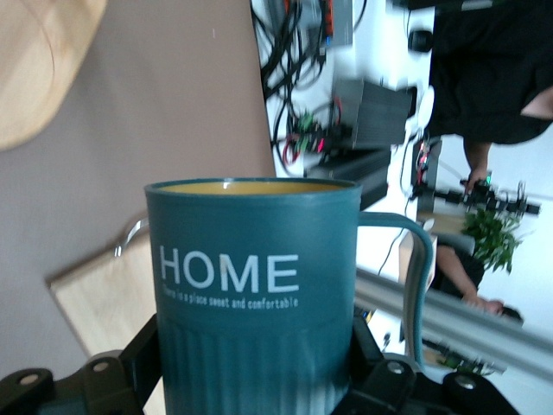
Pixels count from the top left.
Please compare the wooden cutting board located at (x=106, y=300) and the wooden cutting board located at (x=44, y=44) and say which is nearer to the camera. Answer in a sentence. Weighing the wooden cutting board located at (x=106, y=300) against the wooden cutting board located at (x=44, y=44) for camera distance, the nearer is the wooden cutting board located at (x=44, y=44).
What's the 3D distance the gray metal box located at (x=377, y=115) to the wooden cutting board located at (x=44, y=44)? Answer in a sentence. The distance from the gray metal box located at (x=377, y=115) to the wooden cutting board located at (x=44, y=44) is 54.9 cm.
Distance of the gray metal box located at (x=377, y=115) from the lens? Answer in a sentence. The camera's distance to the gray metal box located at (x=377, y=115) comes out to 65.6 cm.
